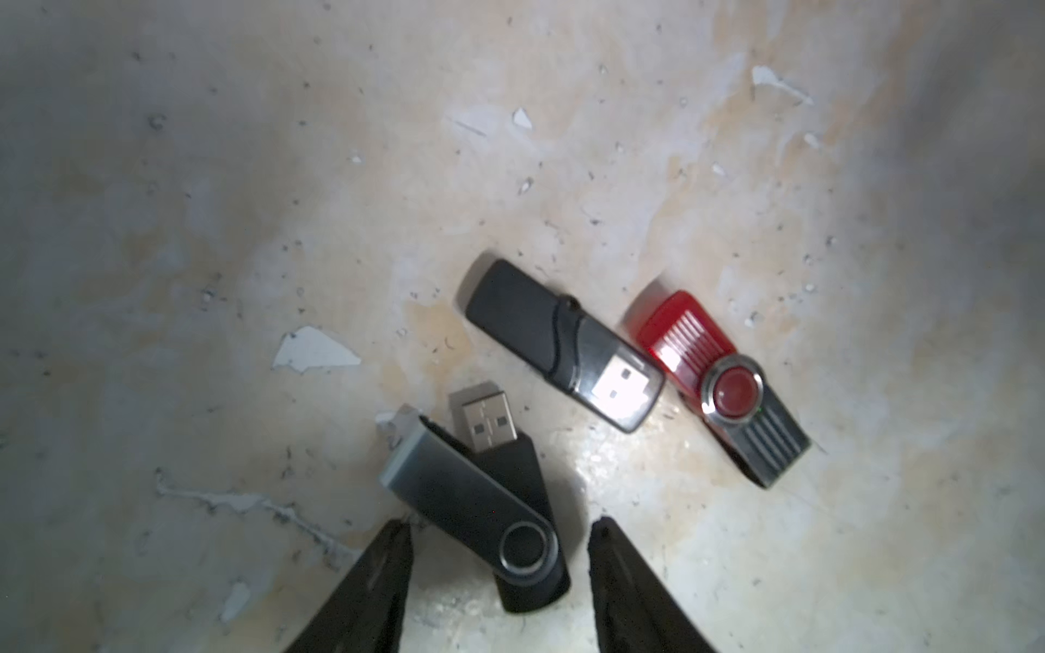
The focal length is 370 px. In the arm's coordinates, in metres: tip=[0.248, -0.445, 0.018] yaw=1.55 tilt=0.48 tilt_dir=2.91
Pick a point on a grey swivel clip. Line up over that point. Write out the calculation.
Grey swivel clip: pixel (469, 491)
Spot straight below the gripper: (509, 533)
Gap right in the picture: about -0.010 m
Gap up in the picture: about 0.014 m
Picture right, in the arm's axes = (cos(yaw), sin(yaw)) = (cos(1.55), sin(1.55)) = (0.021, 1.000)
Picture up, in the arm's axes = (-sin(yaw), cos(yaw)) = (-1.000, 0.021)
Move = gap right * picture right + gap up * picture up = -0.010 * (0.021, 1.000) + 0.014 * (-1.000, 0.021) = (-0.014, -0.010) m
Target = tip + move = (0.248, -0.445) + (-0.014, -0.010) = (0.234, -0.455) m
Distance to move = sqrt((-0.014)^2 + (-0.010)^2) = 0.017 m
Lined up before moving (within 0.02 m)? 0.017 < 0.02, so yes
